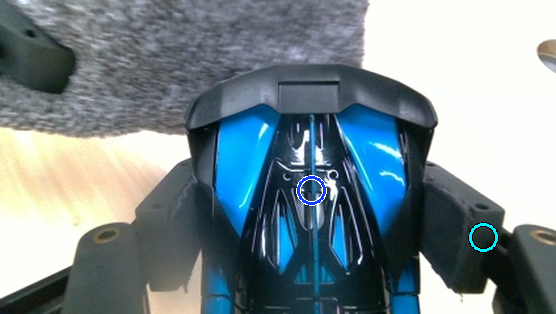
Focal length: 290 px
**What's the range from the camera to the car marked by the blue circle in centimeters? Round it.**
Roughly 7 centimeters.

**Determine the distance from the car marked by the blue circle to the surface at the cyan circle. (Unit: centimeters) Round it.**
Roughly 4 centimeters.

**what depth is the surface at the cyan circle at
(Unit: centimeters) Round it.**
Roughly 6 centimeters.

